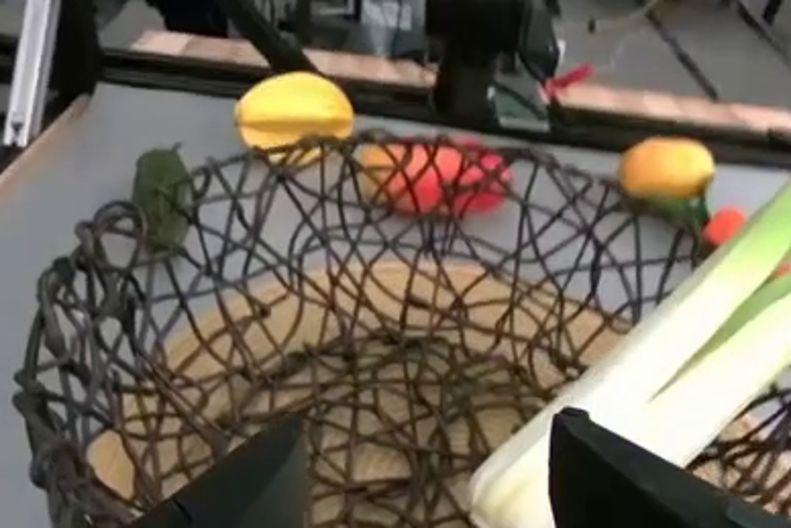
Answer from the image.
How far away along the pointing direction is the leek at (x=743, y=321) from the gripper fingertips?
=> approximately 156 millimeters
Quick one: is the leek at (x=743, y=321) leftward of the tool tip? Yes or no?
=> no
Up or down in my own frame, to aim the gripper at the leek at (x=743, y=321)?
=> down
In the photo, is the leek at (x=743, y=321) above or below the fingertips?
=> above
